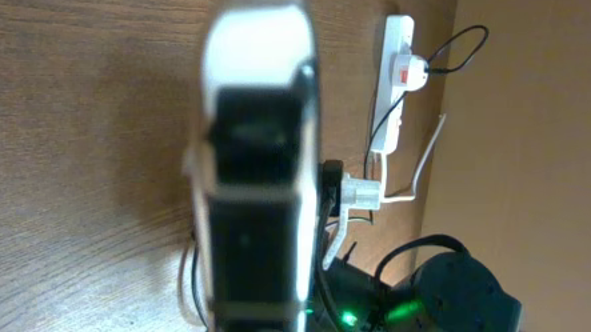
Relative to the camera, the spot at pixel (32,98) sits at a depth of 24 cm.
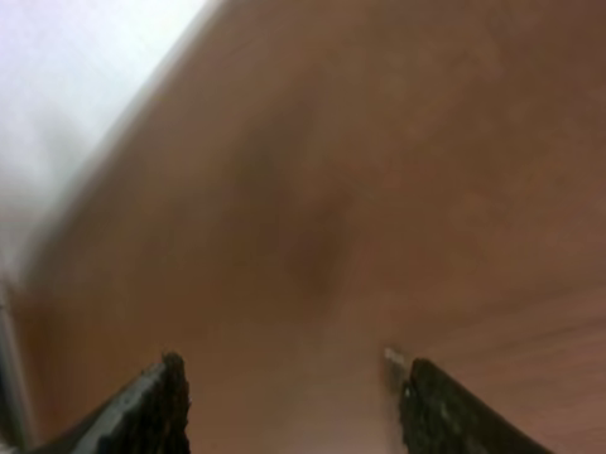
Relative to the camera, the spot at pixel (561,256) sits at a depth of 22 cm.
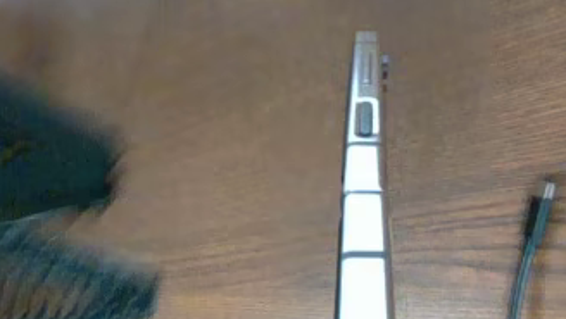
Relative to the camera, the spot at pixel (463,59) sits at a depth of 26 cm.
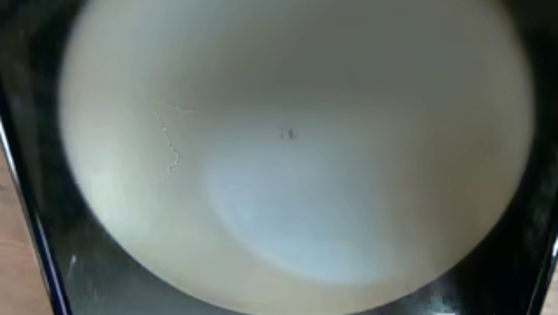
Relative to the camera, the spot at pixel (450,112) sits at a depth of 7 cm.
